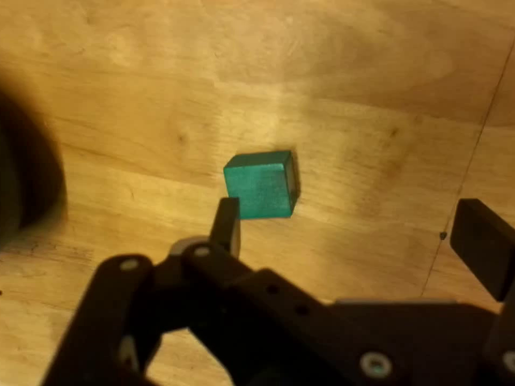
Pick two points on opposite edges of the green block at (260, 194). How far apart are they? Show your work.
Real size ≈ 4.3 cm
Edge pixels: (257, 153), (262, 218)
Size in the image = √((262 − 257)² + (218 − 153)²) = 65 px
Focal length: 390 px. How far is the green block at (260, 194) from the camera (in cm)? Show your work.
Depth = focal length × real size ÷ size in the image = 390 × 4.3 ÷ 65 = 25.8 cm
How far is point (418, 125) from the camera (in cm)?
25.0
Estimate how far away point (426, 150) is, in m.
0.254
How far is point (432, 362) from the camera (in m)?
0.077
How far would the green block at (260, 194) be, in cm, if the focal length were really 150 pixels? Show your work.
Depth = focal length × real size ÷ size in the image = 150 × 4.3 ÷ 65 = 9.9 cm
